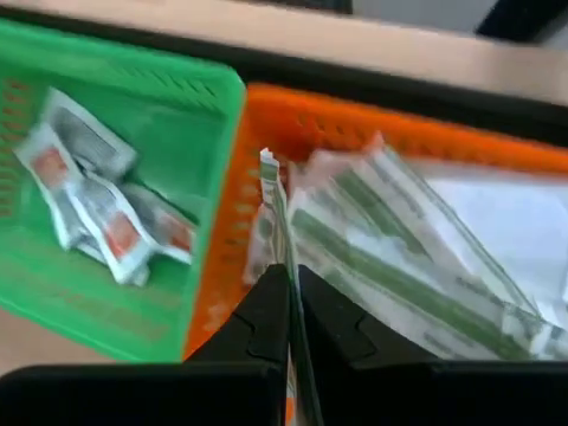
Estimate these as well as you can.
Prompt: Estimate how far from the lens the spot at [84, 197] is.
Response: 189 mm.

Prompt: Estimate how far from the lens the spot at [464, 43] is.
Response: 160 mm.

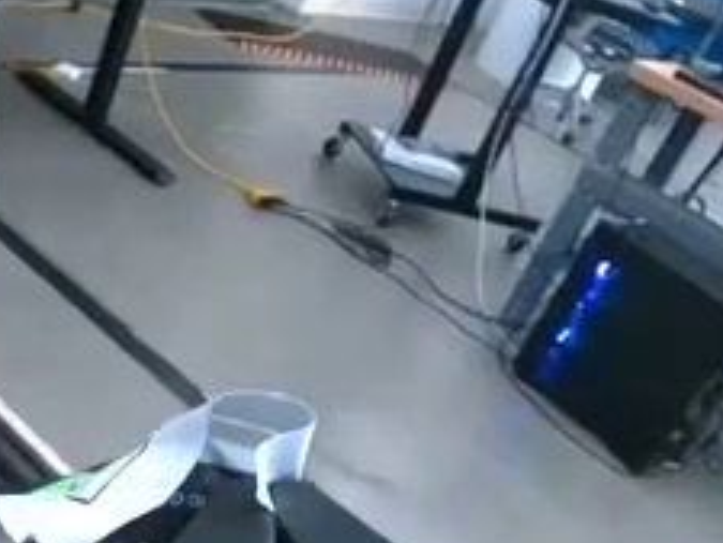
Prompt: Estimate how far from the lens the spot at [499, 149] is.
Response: 3579 mm.

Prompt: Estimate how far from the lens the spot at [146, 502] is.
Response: 102 mm.

